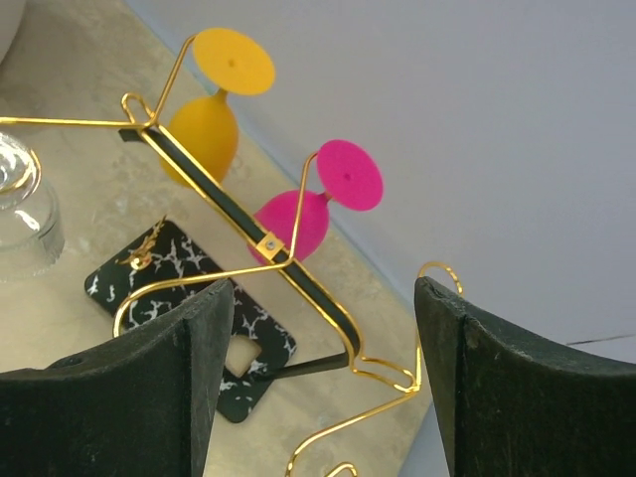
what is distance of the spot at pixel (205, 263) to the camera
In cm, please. 54.2 cm
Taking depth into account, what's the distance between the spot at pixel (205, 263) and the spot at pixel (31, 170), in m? 0.315 m
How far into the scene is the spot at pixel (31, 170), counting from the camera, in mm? 236 mm
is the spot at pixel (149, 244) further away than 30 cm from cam Yes
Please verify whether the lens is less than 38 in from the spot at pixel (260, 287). Yes
